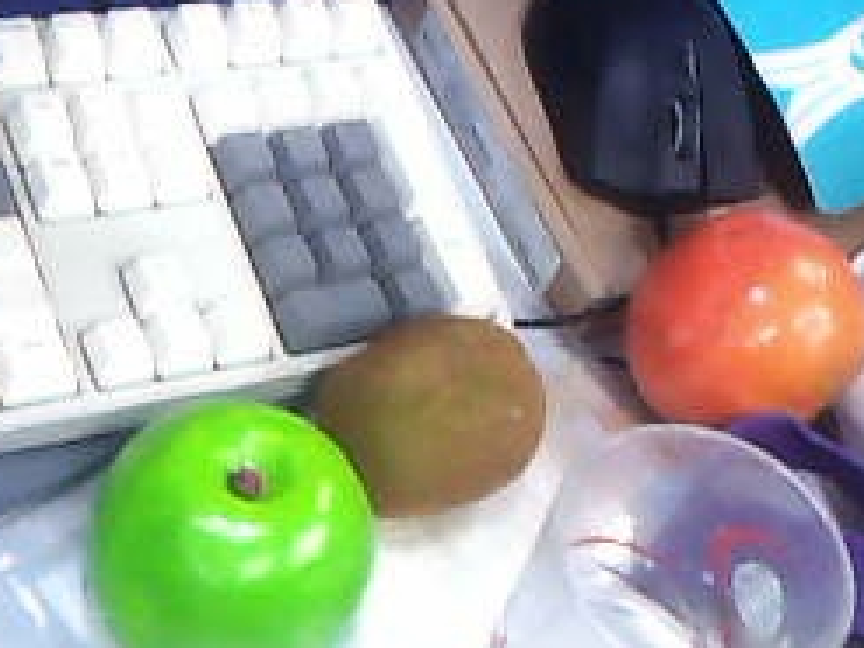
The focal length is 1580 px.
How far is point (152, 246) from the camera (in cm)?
48.5
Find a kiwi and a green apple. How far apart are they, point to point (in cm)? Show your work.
Kiwi: at (435, 408), depth ≈ 46.2 cm
Green apple: at (232, 534), depth ≈ 40.6 cm
Offset in the image plane ≈ 6.7 cm
Depth offset = 46.2 - 40.6 = 5.6 cm
Distance = sqrt(offset in the image plane^2 + depth offset^2) = sqrt(6.7^2 + 5.6^2) = 8.7 cm
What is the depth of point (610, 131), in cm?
56.2
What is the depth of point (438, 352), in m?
0.470
